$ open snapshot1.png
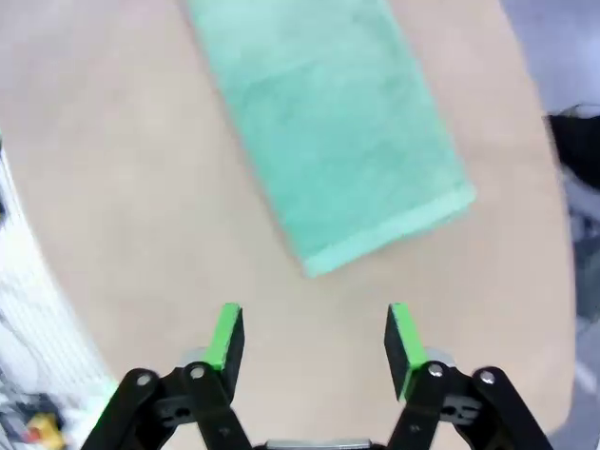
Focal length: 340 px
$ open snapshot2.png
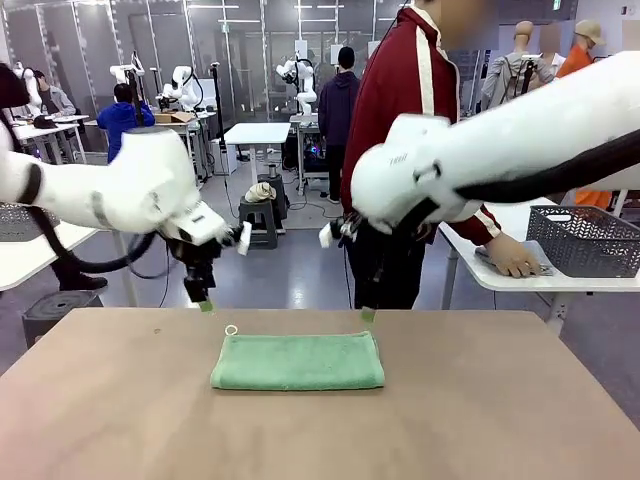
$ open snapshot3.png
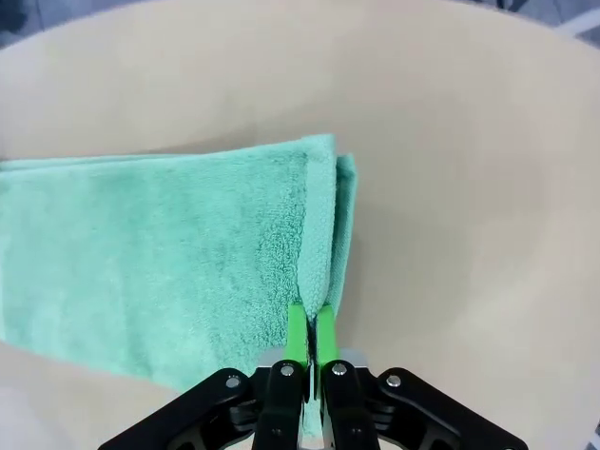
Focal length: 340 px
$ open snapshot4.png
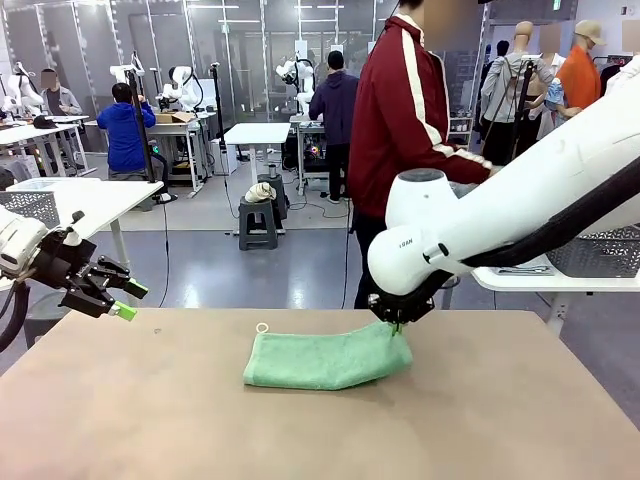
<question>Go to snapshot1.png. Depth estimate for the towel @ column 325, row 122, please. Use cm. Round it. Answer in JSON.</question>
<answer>{"value_cm": 29}</answer>
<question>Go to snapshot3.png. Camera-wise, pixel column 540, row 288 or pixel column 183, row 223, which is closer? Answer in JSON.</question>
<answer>{"value": "pixel column 183, row 223"}</answer>
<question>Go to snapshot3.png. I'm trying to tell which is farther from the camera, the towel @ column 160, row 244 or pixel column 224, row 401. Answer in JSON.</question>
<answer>{"value": "towel @ column 160, row 244"}</answer>
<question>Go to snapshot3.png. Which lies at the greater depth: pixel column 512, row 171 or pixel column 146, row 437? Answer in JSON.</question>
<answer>{"value": "pixel column 512, row 171"}</answer>
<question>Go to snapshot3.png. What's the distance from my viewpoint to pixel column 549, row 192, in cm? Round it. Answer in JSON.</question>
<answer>{"value_cm": 22}</answer>
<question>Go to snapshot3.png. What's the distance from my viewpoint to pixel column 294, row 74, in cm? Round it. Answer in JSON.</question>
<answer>{"value_cm": 21}</answer>
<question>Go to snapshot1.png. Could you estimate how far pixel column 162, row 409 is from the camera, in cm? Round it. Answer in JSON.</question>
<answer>{"value_cm": 9}</answer>
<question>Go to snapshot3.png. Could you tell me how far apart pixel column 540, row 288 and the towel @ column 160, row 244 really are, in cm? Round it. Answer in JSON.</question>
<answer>{"value_cm": 30}</answer>
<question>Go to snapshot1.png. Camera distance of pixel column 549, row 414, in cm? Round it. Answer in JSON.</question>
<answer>{"value_cm": 36}</answer>
